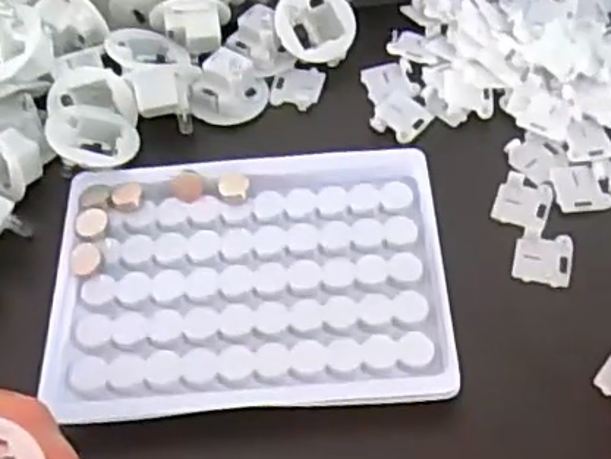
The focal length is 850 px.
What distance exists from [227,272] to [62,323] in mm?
56

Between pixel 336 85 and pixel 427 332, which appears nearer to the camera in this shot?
pixel 427 332

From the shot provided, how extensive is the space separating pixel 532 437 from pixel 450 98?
0.137 metres

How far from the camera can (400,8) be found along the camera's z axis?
14.42 inches

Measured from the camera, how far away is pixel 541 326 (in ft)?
0.933

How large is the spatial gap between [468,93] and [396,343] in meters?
0.114

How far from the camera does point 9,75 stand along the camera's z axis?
322 mm

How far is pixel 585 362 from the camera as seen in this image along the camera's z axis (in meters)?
0.276

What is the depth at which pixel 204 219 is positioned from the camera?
1.016 ft

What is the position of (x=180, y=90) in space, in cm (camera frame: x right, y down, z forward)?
(-4.9, -5.5, 33.8)

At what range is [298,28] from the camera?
351 millimetres

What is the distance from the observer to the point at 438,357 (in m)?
0.273

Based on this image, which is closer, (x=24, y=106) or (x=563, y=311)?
(x=563, y=311)

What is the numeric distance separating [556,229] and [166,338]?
0.144 meters

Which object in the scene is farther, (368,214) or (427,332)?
(368,214)

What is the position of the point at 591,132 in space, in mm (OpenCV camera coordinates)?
(112, -38, 325)

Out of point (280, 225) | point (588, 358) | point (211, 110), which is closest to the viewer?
point (588, 358)

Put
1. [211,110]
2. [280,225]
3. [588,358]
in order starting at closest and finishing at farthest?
1. [588,358]
2. [280,225]
3. [211,110]

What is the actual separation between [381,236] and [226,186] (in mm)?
59

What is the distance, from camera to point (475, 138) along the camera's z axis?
330mm

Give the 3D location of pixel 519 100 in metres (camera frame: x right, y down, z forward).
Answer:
(0.086, -0.052, 0.335)

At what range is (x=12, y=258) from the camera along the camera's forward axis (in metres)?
0.317

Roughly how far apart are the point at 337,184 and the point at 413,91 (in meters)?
0.061
